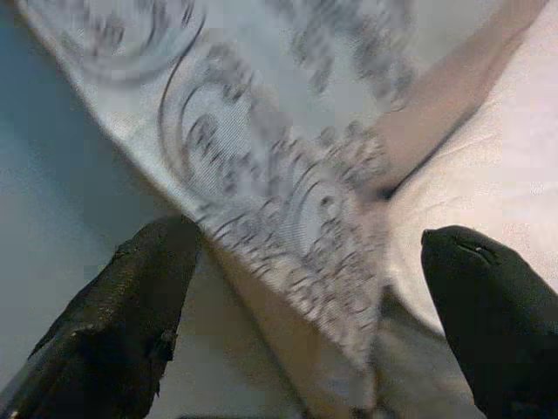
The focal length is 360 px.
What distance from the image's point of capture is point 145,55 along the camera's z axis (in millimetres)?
203

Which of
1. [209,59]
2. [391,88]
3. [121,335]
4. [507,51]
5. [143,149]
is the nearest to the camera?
[121,335]

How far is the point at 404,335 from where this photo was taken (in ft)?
1.208

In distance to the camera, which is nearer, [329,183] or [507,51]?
[329,183]

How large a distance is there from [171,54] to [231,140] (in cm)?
6.1

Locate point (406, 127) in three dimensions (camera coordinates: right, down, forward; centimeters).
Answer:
(15.2, -10.0, 42.6)

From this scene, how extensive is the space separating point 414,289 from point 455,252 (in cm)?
27.3

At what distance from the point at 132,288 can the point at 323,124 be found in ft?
0.962

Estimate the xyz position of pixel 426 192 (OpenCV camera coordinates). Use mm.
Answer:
(167, -20, 405)

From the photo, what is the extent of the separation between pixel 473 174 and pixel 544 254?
0.406ft

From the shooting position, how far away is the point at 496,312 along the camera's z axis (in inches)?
2.70

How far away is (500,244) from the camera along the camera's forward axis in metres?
0.080

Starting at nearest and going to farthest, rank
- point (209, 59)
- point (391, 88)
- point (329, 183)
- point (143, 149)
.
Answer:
1. point (143, 149)
2. point (209, 59)
3. point (329, 183)
4. point (391, 88)

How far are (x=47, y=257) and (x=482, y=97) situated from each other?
1.893 feet

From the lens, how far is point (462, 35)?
0.509 m

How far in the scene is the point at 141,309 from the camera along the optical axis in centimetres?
6.7

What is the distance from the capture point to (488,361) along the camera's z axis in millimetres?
72

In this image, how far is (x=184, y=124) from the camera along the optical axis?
0.691 ft

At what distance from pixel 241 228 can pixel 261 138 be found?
64mm

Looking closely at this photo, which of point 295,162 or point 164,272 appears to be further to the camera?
point 295,162

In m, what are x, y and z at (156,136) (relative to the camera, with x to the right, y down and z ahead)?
(-0.071, -0.042, 0.202)

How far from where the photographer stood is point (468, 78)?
1.695 feet

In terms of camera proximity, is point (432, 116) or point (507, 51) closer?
point (432, 116)
